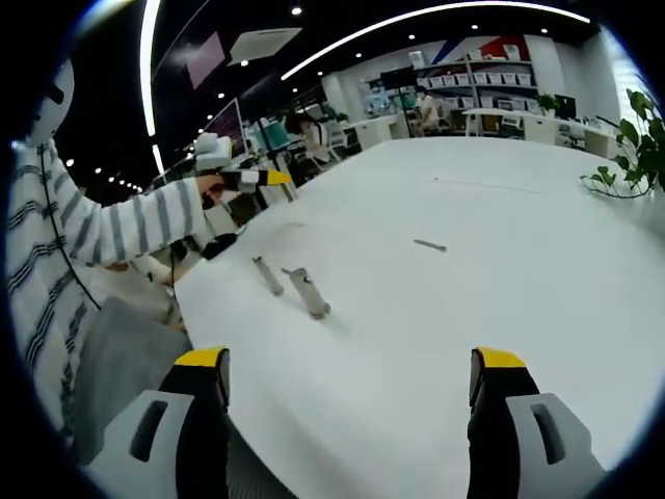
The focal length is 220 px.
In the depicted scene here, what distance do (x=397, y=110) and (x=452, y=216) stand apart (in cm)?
434.6

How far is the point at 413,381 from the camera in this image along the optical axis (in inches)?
6.36

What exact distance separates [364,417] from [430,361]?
77 millimetres

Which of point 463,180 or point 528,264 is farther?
point 463,180

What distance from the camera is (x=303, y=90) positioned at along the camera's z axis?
4746 mm

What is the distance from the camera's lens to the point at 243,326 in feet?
0.91

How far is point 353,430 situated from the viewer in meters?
0.14

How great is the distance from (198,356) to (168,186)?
0.35 m

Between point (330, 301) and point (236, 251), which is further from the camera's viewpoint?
point (236, 251)

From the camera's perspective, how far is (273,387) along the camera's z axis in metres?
0.19

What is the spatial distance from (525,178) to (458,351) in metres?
0.47

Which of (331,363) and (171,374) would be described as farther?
(331,363)

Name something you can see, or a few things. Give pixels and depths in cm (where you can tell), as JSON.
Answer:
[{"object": "loose cotter pin", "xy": [428, 245], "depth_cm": 29.9}, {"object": "striped sleeve", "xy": [125, 222]}]

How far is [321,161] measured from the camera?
7.851 feet

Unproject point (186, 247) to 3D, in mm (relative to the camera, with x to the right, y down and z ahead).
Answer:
(-2803, -126, 3230)

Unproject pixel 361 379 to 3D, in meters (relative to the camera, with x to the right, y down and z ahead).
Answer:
(0.017, 0.114, 0.178)

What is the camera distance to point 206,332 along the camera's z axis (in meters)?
0.29

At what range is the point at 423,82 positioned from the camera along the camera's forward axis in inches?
145.27
